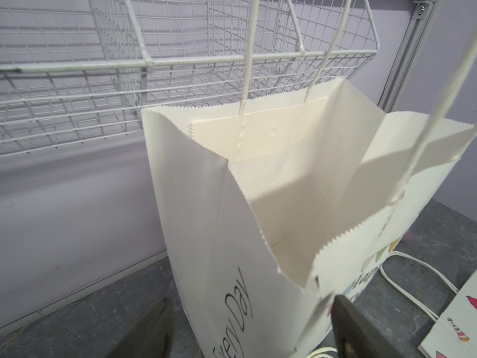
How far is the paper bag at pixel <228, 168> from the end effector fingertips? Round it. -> Measured at the fingertips, my distance to the paper bag at pixel <228, 168> is 0.06 meters.
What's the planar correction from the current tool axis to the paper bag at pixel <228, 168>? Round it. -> The sideways and vertical offset from the gripper's axis to the paper bag at pixel <228, 168> is 0.01 meters to the left and 0.05 meters up.
